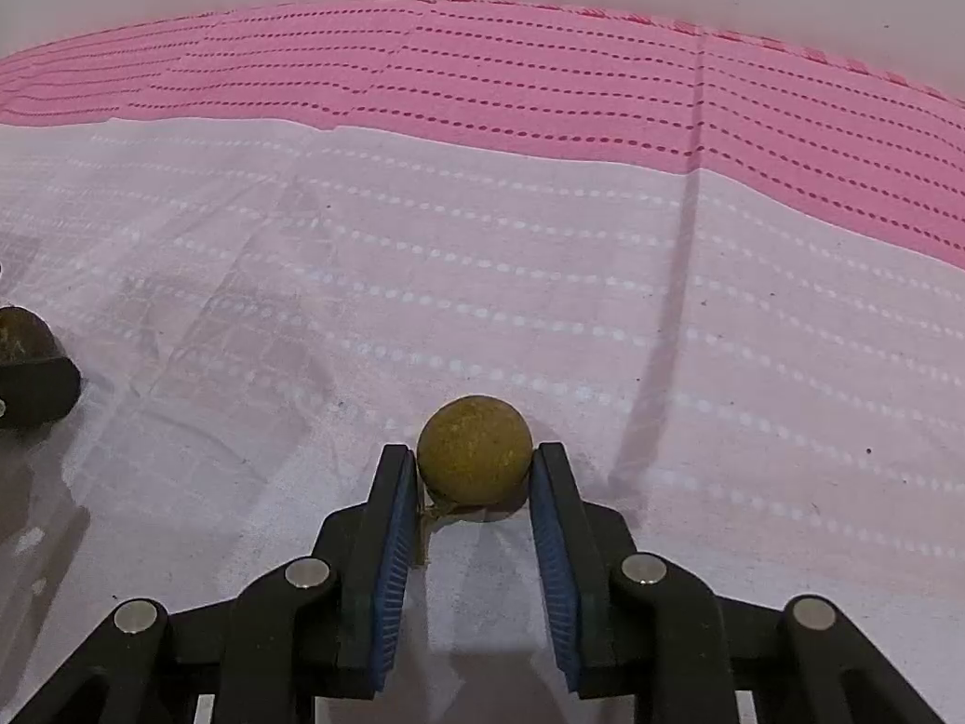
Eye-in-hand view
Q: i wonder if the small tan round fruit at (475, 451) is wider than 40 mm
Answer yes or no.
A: no
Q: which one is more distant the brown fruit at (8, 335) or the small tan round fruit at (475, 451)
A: It's the brown fruit.
